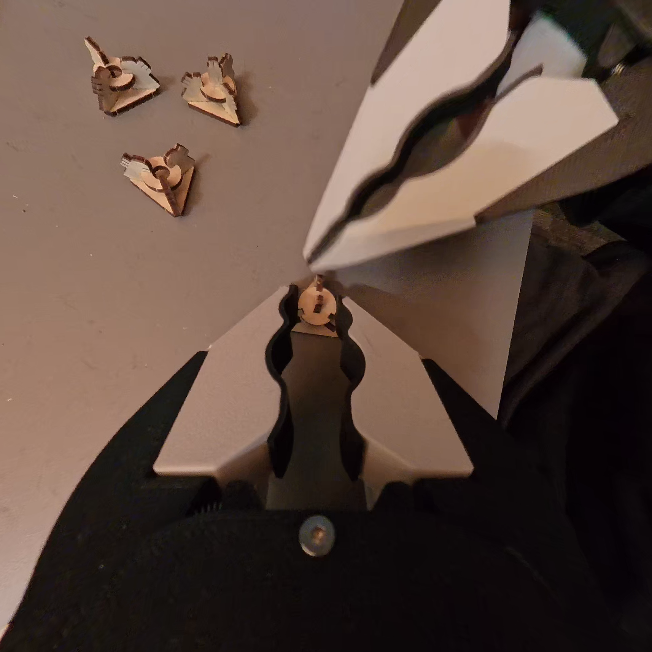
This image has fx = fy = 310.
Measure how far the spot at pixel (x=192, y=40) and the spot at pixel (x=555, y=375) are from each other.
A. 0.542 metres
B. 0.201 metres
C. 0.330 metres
C
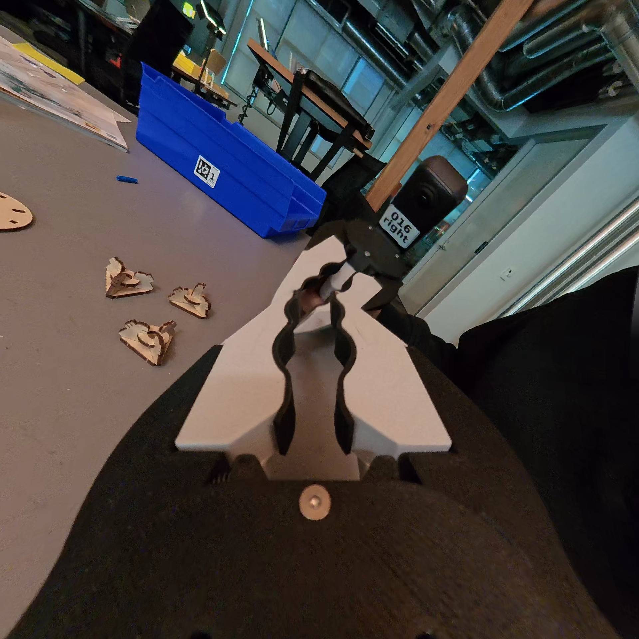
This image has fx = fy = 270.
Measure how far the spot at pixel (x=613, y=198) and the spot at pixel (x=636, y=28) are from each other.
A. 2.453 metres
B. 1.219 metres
B
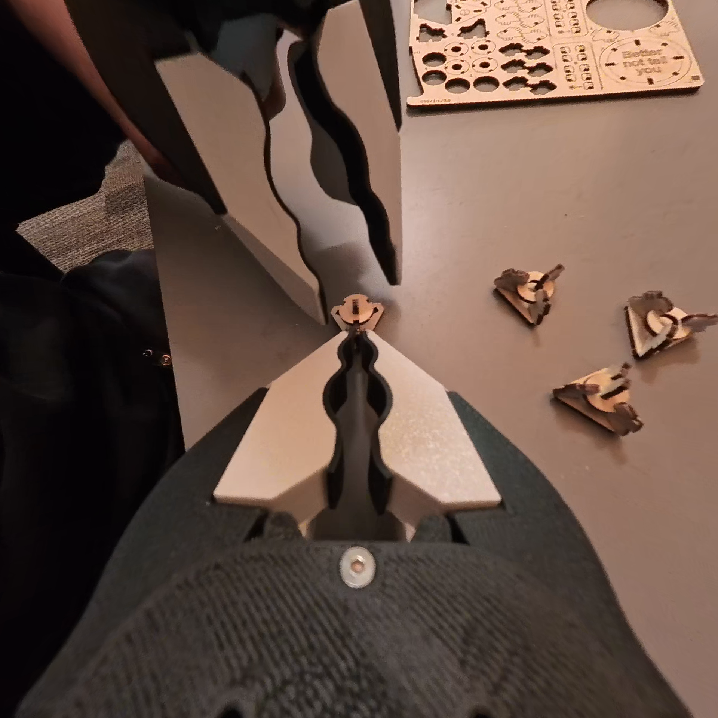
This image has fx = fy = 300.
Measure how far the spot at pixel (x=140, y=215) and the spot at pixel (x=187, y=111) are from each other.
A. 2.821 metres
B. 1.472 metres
B
